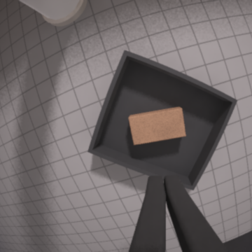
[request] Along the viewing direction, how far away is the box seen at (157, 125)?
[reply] approximately 26.5 centimetres
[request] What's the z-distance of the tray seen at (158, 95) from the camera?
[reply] approximately 28.3 centimetres
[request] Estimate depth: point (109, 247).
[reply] approximately 37.5 centimetres
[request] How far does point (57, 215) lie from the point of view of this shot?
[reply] approximately 37.2 centimetres
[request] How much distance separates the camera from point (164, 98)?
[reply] approximately 28.3 centimetres
